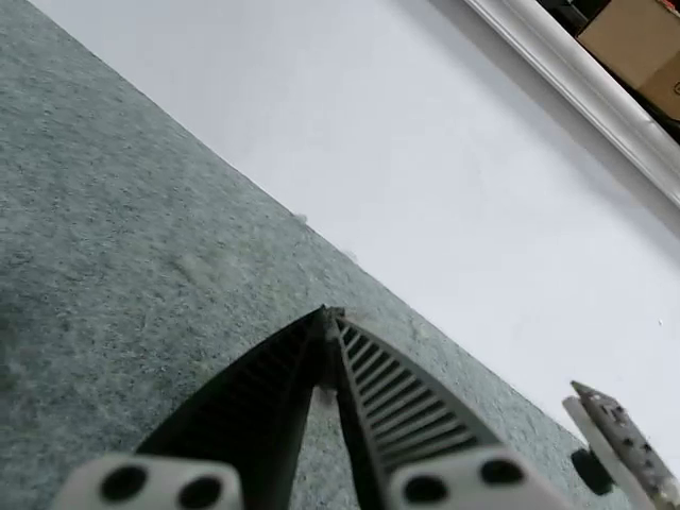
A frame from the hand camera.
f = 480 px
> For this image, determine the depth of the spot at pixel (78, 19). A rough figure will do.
The depth of the spot at pixel (78, 19) is 0.43 meters.
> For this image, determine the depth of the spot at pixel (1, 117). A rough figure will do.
The depth of the spot at pixel (1, 117) is 0.30 meters.
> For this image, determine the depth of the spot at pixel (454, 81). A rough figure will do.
The depth of the spot at pixel (454, 81) is 0.41 meters.
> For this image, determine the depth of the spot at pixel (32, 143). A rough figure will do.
The depth of the spot at pixel (32, 143) is 0.31 meters.
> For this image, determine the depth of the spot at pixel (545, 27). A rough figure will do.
The depth of the spot at pixel (545, 27) is 0.37 meters.
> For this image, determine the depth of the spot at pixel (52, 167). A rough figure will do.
The depth of the spot at pixel (52, 167) is 0.30 meters.
